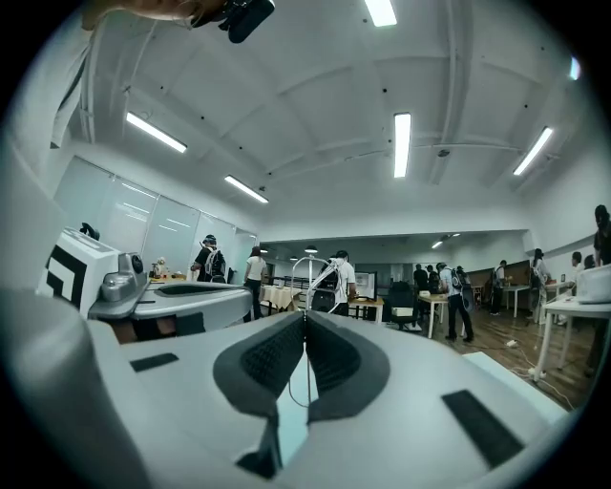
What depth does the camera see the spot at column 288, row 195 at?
~4.57 m.

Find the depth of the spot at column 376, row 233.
~3.30 m.

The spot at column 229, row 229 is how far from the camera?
~3.83 m.

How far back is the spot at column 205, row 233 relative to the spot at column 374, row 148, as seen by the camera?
~0.65 m.

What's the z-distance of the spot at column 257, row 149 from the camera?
~2.98 m.

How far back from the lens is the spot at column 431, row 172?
~2.58 m.

